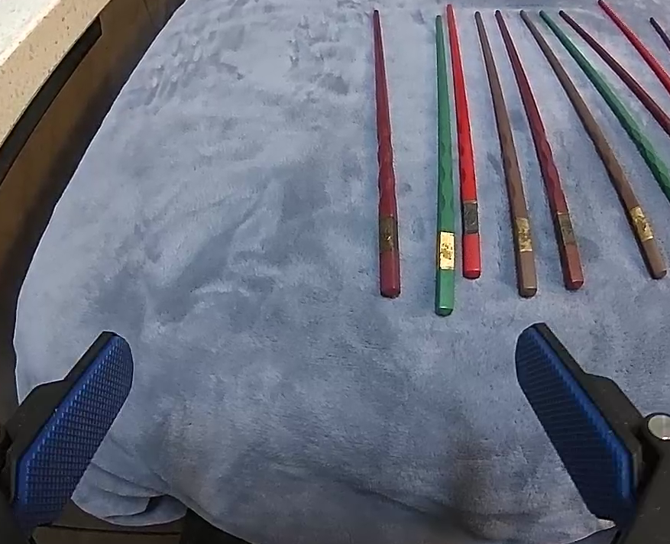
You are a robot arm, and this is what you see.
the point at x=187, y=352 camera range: 20.1 centimeters
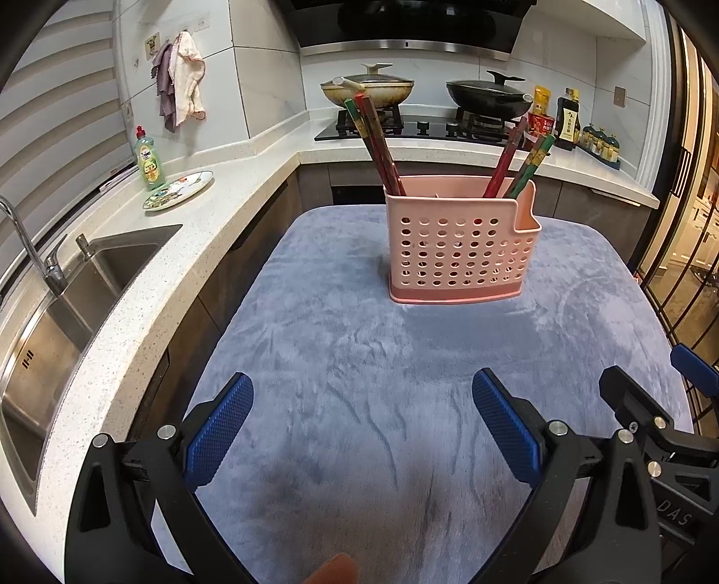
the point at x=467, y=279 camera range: 31.6 centimeters
